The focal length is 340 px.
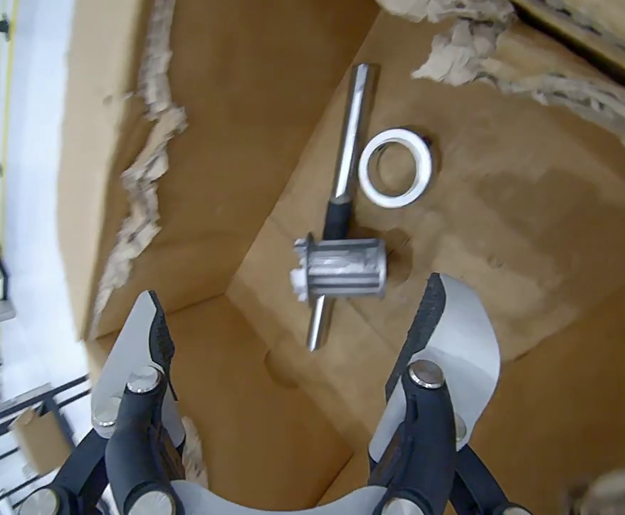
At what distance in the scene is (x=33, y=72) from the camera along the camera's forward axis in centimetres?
202.8

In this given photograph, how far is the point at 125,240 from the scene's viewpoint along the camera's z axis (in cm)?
21.3

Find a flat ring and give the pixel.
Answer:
(399, 167)

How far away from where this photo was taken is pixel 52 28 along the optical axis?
177.5 centimetres

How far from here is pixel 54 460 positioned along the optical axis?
1.025 metres

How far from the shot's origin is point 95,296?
9.38 inches

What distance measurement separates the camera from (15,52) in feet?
7.027

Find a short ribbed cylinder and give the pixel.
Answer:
(342, 267)

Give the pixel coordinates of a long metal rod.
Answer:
(350,126)

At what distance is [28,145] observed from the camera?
2.321 metres
